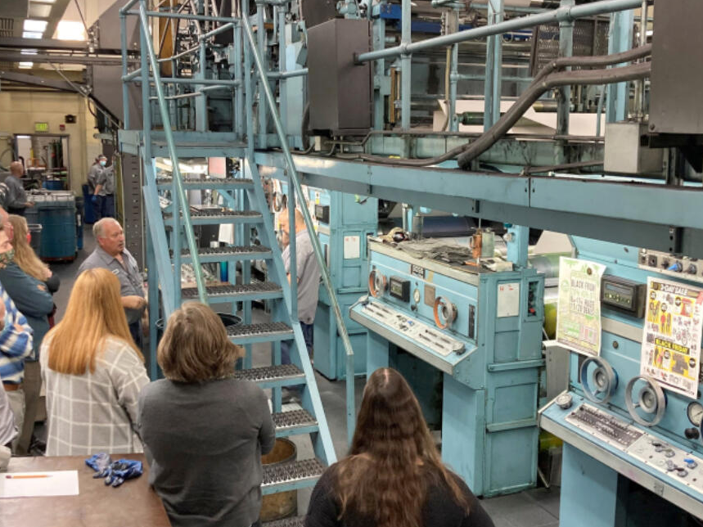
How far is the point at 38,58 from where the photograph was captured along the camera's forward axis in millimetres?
10607

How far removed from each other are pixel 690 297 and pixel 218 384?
2.42 m

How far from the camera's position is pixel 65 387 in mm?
3601

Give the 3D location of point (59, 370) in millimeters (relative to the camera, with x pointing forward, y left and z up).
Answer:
(3547, 1347, -493)

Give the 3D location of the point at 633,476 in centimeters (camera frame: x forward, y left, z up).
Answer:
(396, -146, -110)

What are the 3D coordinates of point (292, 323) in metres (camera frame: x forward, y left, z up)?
(5.04, 0.39, -0.40)

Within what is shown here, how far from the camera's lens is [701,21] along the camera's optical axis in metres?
2.15

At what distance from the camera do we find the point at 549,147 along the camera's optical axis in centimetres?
321

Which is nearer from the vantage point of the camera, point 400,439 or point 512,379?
point 400,439

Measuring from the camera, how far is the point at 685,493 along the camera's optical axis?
3661mm

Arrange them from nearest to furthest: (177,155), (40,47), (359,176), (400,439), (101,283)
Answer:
(400,439) → (101,283) → (359,176) → (177,155) → (40,47)

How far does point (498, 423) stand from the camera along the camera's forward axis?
5.90 m

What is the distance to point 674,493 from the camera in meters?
3.72

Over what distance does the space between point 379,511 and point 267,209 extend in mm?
3530

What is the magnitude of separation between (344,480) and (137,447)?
1766mm

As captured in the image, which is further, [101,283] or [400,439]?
[101,283]

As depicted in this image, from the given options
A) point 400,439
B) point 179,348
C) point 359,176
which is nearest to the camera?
point 400,439

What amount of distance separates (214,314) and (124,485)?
0.79 meters

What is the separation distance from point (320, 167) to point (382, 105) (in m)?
0.60

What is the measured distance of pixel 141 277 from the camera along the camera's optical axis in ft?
30.8

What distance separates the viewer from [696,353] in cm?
385

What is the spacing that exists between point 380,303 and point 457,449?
1546 mm

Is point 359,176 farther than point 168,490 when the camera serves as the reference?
Yes
